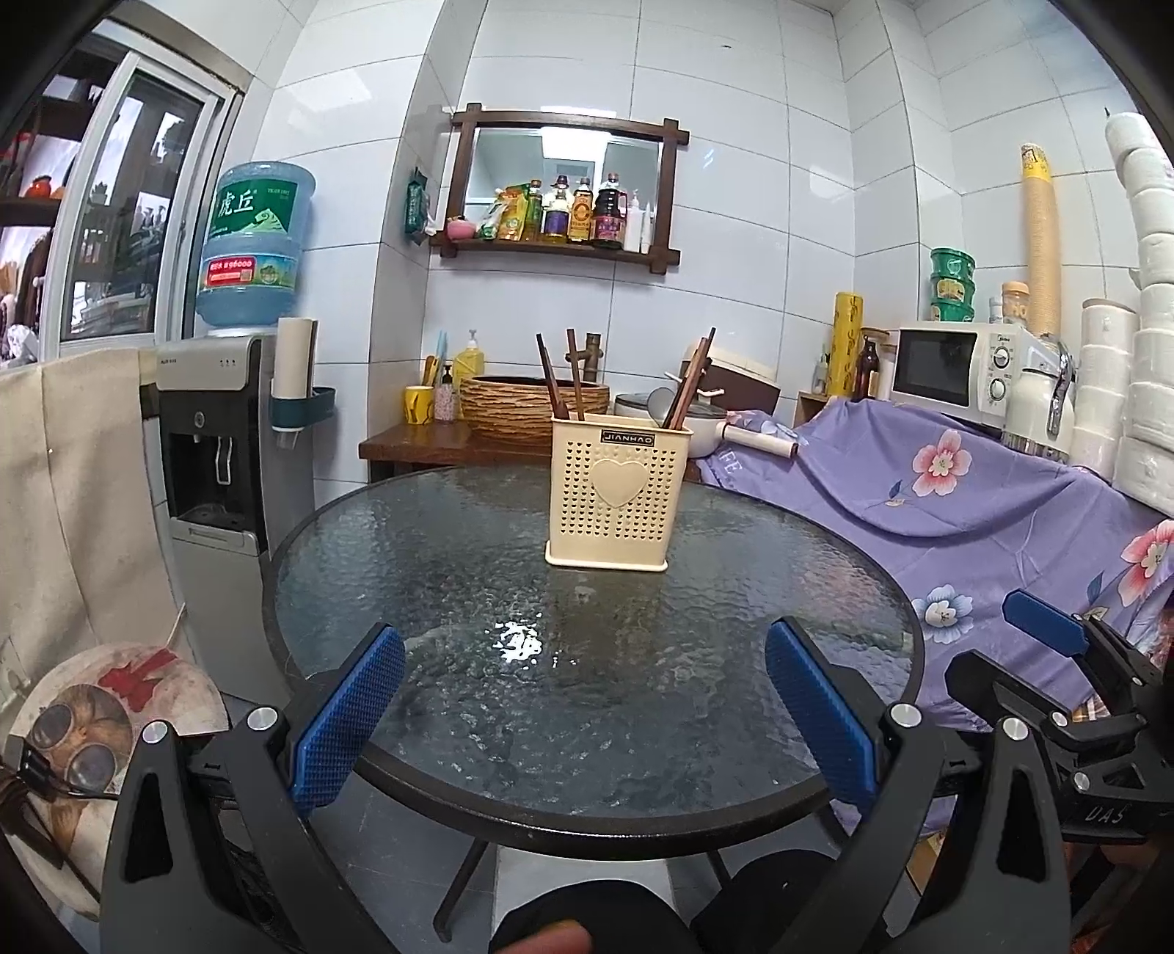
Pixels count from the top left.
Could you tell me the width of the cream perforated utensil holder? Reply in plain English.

The cream perforated utensil holder is approximately 0.131 meters in width.

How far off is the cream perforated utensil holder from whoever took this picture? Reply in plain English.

Seen from the camera, the cream perforated utensil holder lies at a depth of 0.457 meters.

